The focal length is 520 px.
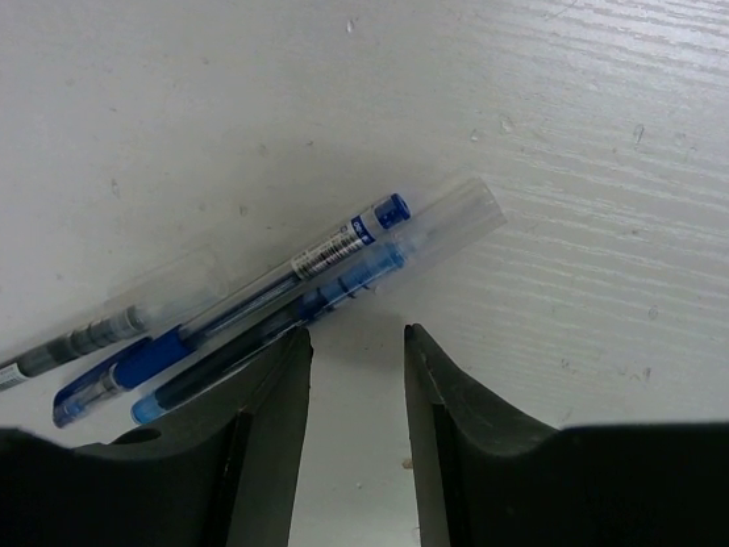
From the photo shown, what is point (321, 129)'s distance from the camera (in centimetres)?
14.7

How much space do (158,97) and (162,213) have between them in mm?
35

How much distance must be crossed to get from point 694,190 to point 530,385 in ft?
0.230

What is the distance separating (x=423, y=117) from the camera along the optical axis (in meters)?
0.141

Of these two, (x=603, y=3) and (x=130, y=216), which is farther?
(x=130, y=216)

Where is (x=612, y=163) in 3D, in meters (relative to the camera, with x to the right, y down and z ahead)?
(0.065, -0.029, 0.135)

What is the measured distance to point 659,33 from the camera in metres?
0.125

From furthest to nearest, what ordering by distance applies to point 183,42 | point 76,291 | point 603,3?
point 76,291 > point 183,42 > point 603,3

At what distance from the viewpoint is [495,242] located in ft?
0.479

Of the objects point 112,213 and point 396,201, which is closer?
point 396,201

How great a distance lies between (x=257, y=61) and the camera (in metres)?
0.145

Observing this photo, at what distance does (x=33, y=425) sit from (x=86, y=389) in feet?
0.121

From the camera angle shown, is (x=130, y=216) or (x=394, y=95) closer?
(x=394, y=95)

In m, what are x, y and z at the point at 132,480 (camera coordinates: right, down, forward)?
(-0.020, 0.018, 0.045)

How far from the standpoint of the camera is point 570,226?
0.141m

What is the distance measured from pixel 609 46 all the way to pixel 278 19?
87 mm

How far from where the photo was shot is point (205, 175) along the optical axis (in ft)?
0.516

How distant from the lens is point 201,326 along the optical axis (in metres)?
0.169

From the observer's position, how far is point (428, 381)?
99mm

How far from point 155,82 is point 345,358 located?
10.0 centimetres

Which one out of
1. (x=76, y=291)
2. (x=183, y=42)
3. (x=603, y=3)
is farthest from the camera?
(x=76, y=291)

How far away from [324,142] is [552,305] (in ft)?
0.263

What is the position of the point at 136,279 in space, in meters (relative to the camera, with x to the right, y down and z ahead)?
(-0.075, 0.002, 0.171)
